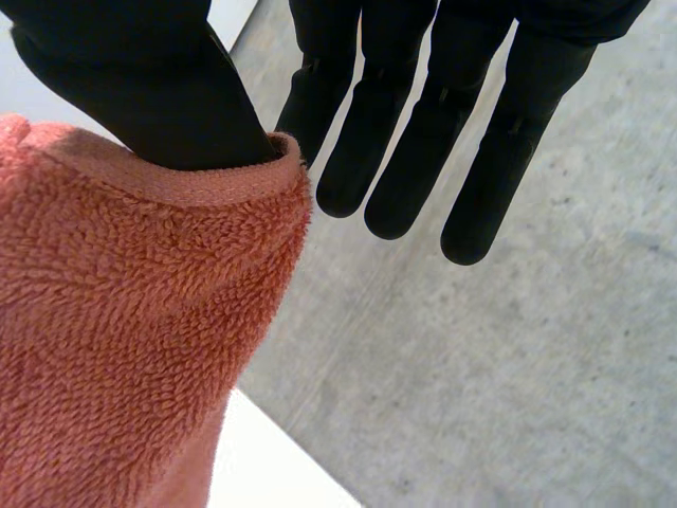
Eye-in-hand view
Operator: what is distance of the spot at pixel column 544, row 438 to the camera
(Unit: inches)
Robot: about 22.8in
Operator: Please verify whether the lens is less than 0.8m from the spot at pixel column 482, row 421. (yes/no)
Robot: yes
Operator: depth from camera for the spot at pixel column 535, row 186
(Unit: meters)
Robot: about 0.641m
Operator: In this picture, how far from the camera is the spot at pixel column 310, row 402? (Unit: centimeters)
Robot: about 73.1cm
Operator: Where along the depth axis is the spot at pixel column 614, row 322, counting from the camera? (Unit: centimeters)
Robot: about 57.1cm
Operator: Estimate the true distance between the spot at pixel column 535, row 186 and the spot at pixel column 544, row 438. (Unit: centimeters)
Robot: about 36.8cm
